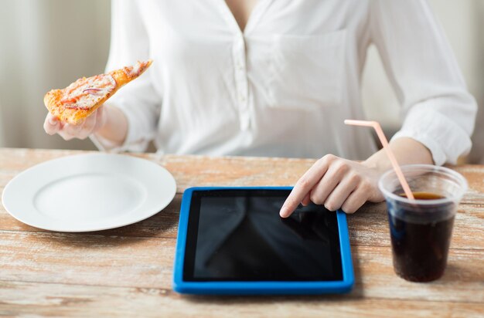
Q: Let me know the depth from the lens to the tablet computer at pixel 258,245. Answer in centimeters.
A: The tablet computer at pixel 258,245 sits about 100.2 cm away.
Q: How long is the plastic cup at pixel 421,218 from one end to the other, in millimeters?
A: Approximately 126 mm.
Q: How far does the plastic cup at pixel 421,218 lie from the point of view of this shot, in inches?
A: Around 35.7 in.
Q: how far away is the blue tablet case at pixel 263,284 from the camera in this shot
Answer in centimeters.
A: The depth is 93.3 cm.
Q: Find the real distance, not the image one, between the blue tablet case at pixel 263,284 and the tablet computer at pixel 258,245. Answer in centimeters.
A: Around 7.7 cm, point to point.
